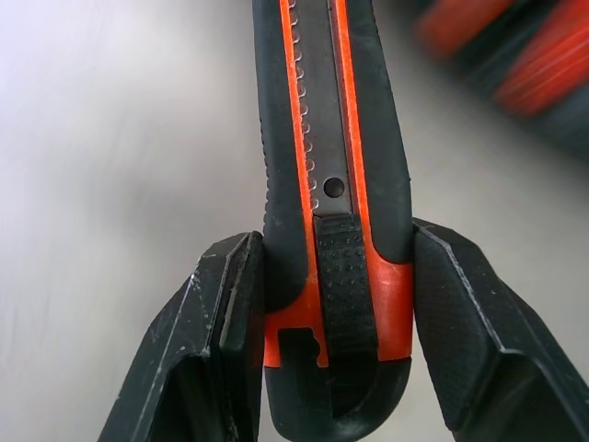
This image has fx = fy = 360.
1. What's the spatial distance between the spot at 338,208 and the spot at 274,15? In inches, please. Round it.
About 2 in apart.
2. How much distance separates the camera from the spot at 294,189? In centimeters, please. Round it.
9 cm from the camera.
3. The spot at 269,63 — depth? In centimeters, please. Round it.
I'd estimate 10 cm.
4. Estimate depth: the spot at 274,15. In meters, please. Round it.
About 0.10 m from the camera.
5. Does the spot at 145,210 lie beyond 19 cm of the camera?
no
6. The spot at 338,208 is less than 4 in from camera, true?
yes
